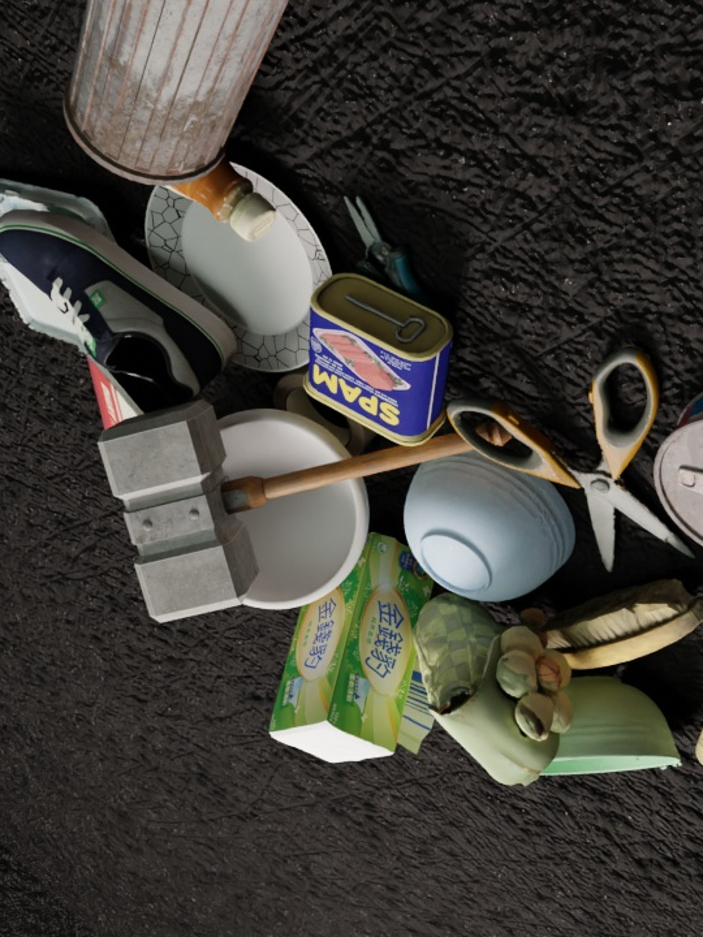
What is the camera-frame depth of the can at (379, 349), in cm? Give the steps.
Opposite edges: (379, 283), (379, 435)
True span parallel to the image plane: about 11.5 cm
Span in pixels = 435 - 283 = 152 px
Focal length: about 1190 px
Distance = focal length * true span / span in pixels = 1190 * 11.5 / 152 = 90.0 cm
